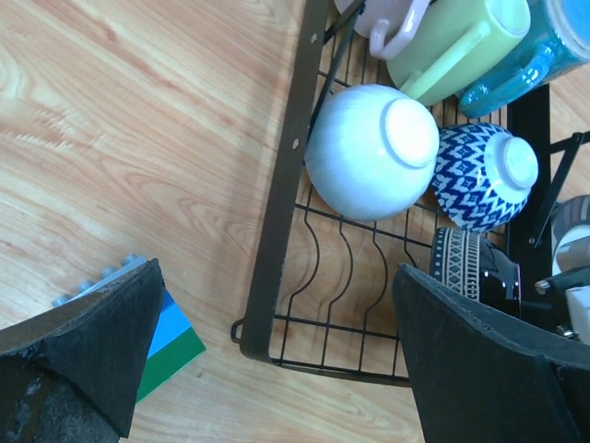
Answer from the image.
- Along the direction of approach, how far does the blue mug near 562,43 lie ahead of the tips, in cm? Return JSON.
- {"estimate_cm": 25}
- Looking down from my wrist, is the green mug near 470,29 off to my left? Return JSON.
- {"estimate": false}
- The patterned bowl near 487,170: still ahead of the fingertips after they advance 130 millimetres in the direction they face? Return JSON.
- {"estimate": true}
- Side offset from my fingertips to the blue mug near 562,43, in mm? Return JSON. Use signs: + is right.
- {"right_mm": 237}
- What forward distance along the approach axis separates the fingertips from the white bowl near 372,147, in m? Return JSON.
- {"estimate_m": 0.15}
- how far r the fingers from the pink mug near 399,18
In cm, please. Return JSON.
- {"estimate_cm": 29}
